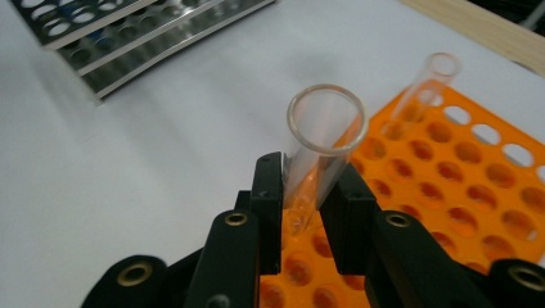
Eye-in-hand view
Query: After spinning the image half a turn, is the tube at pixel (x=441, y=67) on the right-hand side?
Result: No.
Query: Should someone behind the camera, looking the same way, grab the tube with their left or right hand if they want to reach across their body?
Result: Left.
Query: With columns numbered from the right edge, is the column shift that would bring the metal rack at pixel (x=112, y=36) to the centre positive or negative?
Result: Negative.
